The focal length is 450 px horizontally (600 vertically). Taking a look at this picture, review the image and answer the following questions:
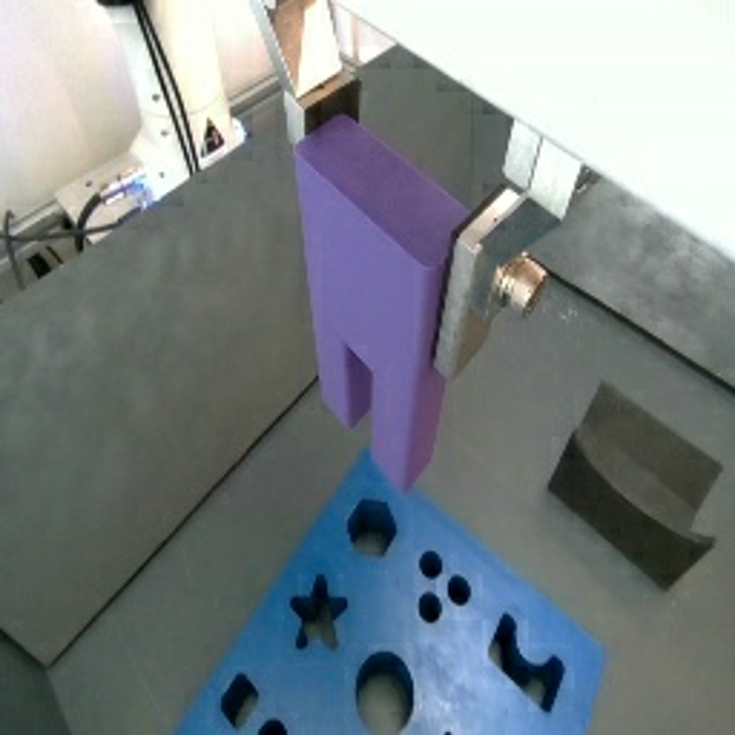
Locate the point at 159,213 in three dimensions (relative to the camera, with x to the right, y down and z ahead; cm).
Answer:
(-19.2, -11.3, 43.0)

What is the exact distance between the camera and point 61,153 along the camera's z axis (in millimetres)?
773

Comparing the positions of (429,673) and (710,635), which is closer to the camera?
(429,673)

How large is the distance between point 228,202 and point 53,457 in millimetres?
242

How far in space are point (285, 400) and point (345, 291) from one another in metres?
0.36

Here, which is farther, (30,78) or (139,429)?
(30,78)

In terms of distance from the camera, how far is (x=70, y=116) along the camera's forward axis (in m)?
0.77

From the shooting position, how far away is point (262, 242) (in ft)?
1.60

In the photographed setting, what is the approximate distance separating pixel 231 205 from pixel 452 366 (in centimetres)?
38.9

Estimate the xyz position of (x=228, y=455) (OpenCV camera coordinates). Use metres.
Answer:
(-0.136, 0.066, 0.467)

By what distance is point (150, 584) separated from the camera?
41.5 centimetres

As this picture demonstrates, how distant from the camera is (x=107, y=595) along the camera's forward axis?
1.321 feet

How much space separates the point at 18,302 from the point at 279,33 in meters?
0.35

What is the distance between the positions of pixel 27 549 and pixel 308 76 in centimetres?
39.3

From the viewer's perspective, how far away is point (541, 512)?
44.4cm

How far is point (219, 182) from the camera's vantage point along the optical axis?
46.2 centimetres

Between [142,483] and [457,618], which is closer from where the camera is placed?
[457,618]

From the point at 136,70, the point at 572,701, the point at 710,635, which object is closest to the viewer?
the point at 572,701

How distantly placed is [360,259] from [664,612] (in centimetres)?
41.8

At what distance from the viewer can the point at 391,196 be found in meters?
0.13

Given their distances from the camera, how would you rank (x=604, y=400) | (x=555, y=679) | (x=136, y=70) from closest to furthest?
(x=555, y=679) → (x=604, y=400) → (x=136, y=70)

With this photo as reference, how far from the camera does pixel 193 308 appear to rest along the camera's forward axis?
0.45 metres

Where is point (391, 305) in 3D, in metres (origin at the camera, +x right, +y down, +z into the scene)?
(0.010, -0.015, 0.137)
